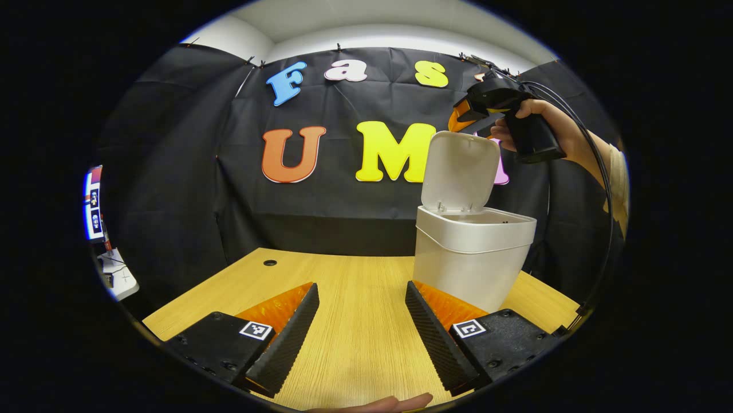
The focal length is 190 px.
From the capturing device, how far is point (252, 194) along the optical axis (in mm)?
670

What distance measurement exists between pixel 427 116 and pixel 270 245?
0.947 m

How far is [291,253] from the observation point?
65.1 centimetres

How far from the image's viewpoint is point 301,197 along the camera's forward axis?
0.682 meters

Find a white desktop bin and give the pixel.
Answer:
(469,269)

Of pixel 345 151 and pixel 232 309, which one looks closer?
pixel 232 309

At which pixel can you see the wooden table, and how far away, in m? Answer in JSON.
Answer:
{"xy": [355, 333], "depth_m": 0.276}

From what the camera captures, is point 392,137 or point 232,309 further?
point 392,137

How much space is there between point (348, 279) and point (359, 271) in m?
0.062

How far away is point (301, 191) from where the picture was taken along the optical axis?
681mm

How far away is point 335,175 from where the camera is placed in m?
0.681

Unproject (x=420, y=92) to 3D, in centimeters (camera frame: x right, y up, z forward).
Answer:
(26.2, 64.0, 66.6)

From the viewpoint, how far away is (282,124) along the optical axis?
2.157 ft

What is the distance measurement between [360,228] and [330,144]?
396mm

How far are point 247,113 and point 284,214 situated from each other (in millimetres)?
615

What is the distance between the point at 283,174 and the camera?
674mm

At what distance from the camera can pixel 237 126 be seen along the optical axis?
24.88 inches

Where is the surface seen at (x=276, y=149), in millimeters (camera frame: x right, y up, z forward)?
(-370, 294, 664)
